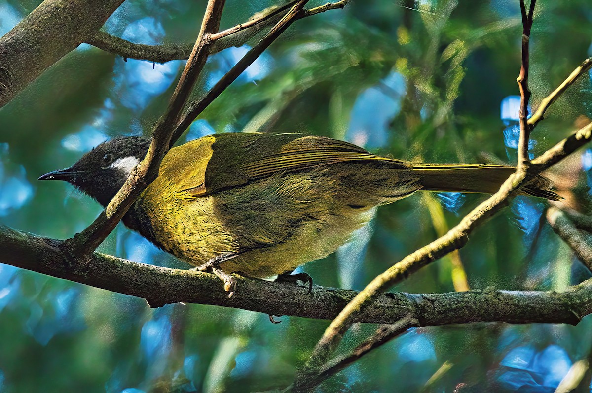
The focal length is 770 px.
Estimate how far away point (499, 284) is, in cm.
24.8
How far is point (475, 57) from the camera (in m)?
0.253
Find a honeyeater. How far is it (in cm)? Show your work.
Pixel: (266, 197)
Endpoints: (42, 179), (550, 189)
Size in pixels = sqrt((550 - 42)**2 + (189 - 179)**2) = 508 px
True size ~ 16.2 cm
Distance = focal length * true size / size in pixels = 770 * 16.2 / 508 = 24.6 cm
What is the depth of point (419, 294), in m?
0.247
